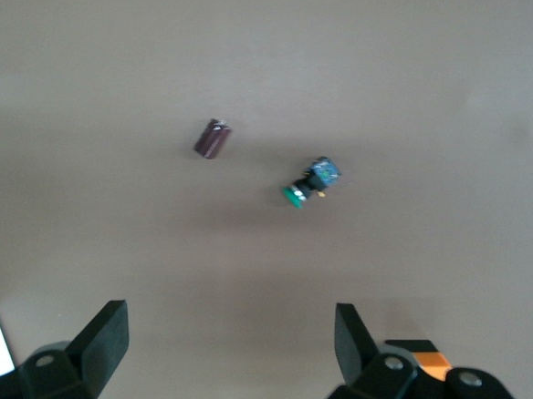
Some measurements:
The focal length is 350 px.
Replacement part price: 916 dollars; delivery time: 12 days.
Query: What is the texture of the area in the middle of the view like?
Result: mostly smooth and plain, with soft shadows
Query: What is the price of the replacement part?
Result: The replacement part costs 916 dollars.
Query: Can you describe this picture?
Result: Two small objects, one dark maroon and one blue, black and teal, lie on a plain greyish surface, with dark gripper fingers at the bottom edge.
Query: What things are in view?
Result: small maroon object, small blue-black-teal object, gripper fingers
Query: Advance the TCP 50 centimetres along its approach direction: would it remain short of the point at <309, 183>?
Result: No.
